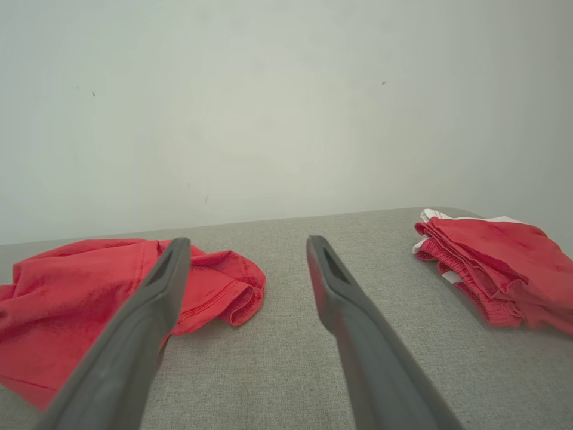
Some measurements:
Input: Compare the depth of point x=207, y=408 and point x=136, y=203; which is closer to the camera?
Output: point x=207, y=408
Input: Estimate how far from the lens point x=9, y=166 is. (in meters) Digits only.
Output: 0.604
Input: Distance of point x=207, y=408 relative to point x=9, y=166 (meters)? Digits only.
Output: 0.749
